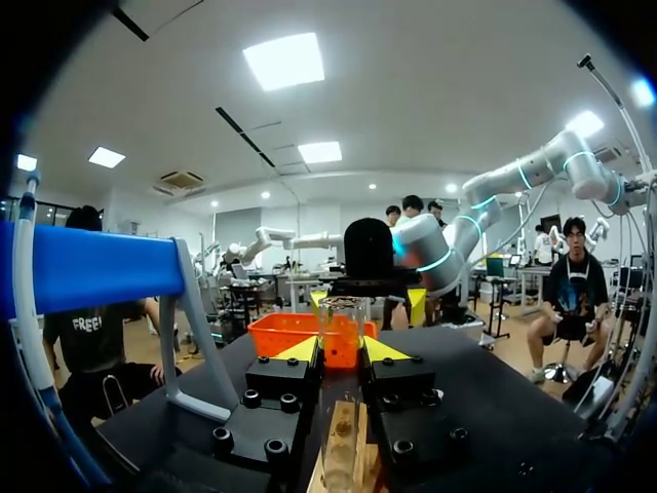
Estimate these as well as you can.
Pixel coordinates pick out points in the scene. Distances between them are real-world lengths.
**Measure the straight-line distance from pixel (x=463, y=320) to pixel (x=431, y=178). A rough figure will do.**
3.0 metres

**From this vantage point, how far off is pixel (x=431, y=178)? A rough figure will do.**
3.8 metres

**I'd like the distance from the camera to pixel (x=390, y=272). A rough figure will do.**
0.3 metres

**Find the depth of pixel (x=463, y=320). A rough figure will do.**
1.9 metres

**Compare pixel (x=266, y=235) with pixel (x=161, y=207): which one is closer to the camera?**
Pixel (x=266, y=235)

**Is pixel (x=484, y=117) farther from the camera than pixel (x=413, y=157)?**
No

